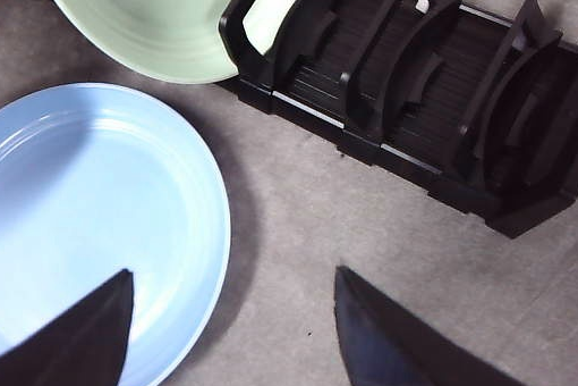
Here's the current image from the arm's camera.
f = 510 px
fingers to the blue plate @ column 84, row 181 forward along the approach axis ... 19.9 centimeters
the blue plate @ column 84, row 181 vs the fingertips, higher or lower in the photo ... higher
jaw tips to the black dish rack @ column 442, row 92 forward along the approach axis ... 20.0 centimeters
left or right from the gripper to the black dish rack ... right
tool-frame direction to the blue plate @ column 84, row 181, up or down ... down
